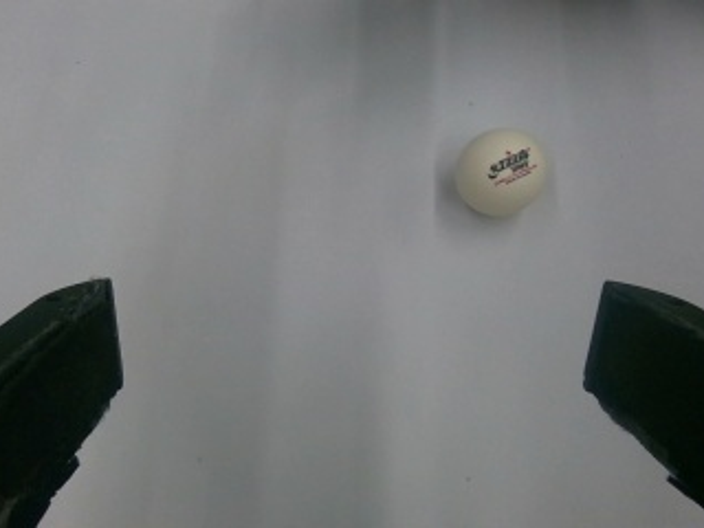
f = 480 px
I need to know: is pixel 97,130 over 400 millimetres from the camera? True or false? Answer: false
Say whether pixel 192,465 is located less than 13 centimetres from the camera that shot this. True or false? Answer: false
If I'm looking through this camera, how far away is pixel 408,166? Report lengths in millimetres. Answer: approx. 256 millimetres
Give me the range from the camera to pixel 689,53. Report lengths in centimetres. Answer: approx. 25.5 centimetres
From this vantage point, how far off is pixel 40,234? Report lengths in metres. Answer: approx. 0.272 metres
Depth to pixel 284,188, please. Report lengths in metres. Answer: approx. 0.261 metres
